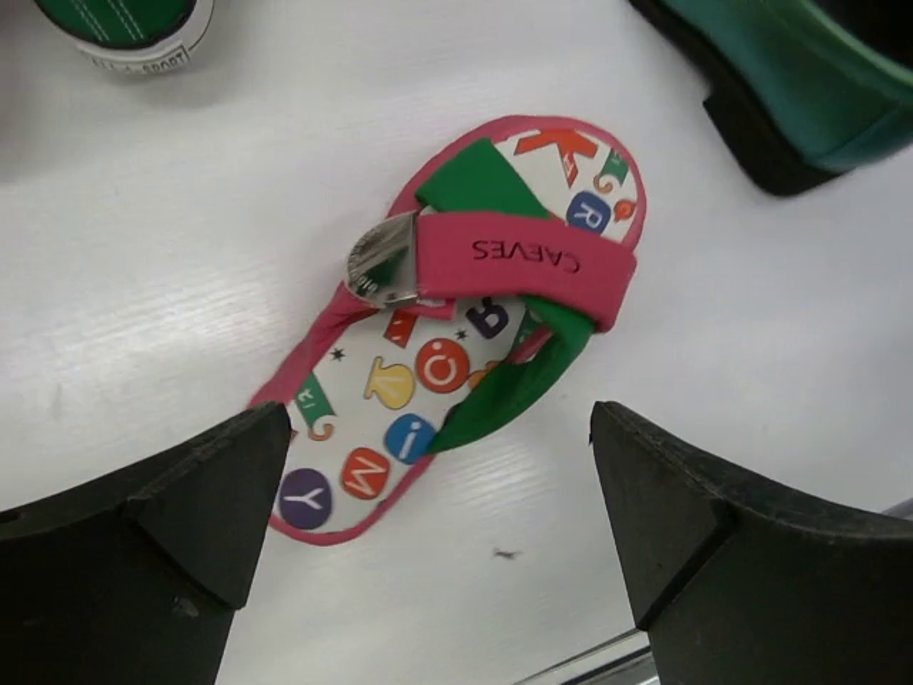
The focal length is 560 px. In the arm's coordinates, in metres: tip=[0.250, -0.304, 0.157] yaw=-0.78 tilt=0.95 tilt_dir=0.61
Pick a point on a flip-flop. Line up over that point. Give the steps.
Flip-flop: at (528, 256)
Spot straight below the gripper: (389, 395)
Offset right in the picture ≈ 0.051 m
Offset up in the picture ≈ 0.057 m
Picture right, in the arm's axes = (cos(yaw), sin(yaw)) = (cos(-0.78), sin(-0.78)) = (0.711, -0.703)
Picture up, in the arm's axes = (-sin(yaw), cos(yaw)) = (0.703, 0.711)
Move = offset right × picture right + offset up × picture up = 0.051 × (0.711, -0.703) + 0.057 × (0.703, 0.711) = (0.076, 0.005) m
Target = tip + move = (0.250, -0.304) + (0.076, 0.005) = (0.326, -0.299) m
Distance to move = √(0.076² + 0.005²) = 0.076 m
Already lined up (within 0.02 m)? 0.076 ≥ 0.02, so no
